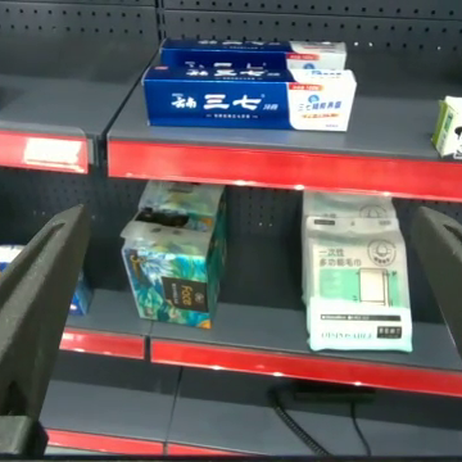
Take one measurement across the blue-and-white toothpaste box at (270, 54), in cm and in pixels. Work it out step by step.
Physical size ≈ 22.7 cm
Edges: (160, 53), (345, 56)
Size in the image = √((345 - 160)² + (56 - 53)²) = 185 px
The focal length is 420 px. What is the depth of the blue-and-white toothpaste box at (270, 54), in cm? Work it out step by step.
Depth = focal length · physical size / size in the image = 420 · 22.7 / 185 = 51.5 cm
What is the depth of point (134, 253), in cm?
63.6
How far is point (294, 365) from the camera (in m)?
0.708
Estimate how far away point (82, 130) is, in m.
0.470
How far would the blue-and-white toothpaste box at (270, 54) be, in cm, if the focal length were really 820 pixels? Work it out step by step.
Depth = focal length · physical size / size in the image = 820 · 22.7 / 185 = 100.6 cm
